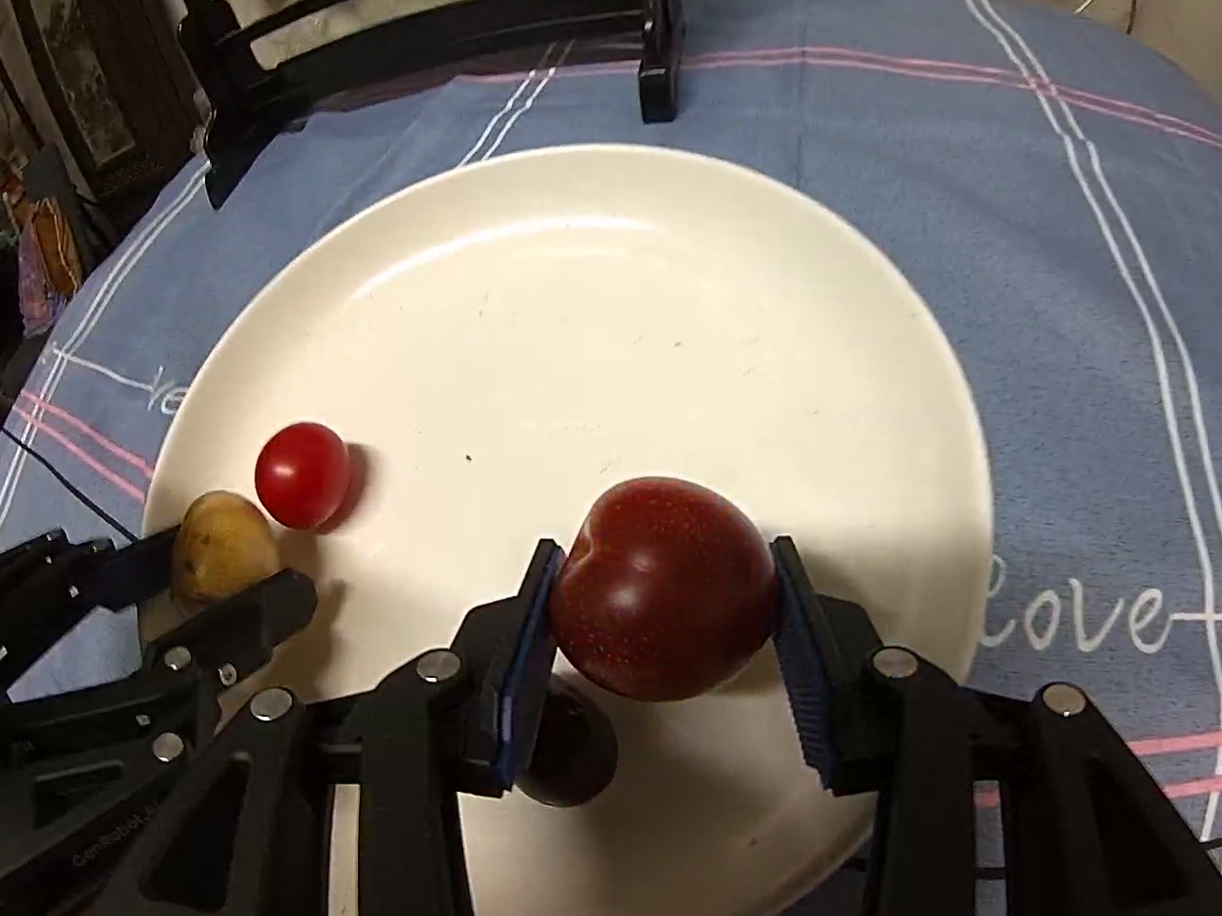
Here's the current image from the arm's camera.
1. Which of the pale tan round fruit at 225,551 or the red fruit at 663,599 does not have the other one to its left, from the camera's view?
The pale tan round fruit.
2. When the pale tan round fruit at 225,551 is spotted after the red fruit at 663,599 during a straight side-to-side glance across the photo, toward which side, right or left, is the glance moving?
Left.
